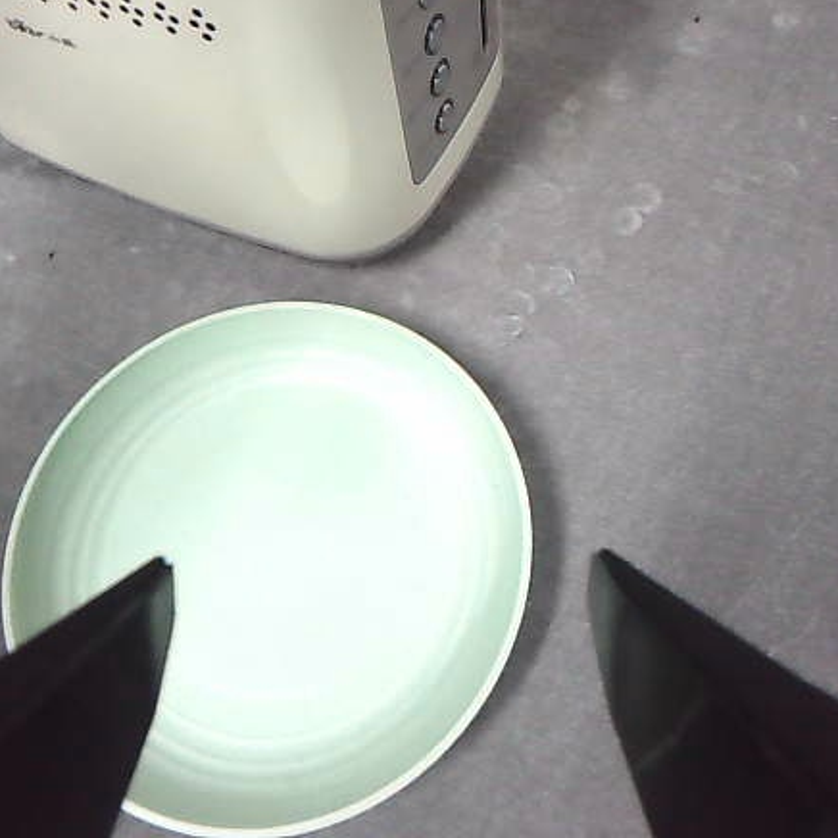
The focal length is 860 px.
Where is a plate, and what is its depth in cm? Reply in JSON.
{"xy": [268, 562], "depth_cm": 34.2}
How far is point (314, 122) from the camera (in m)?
0.307
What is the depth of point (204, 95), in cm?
30.7
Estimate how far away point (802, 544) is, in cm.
32.0
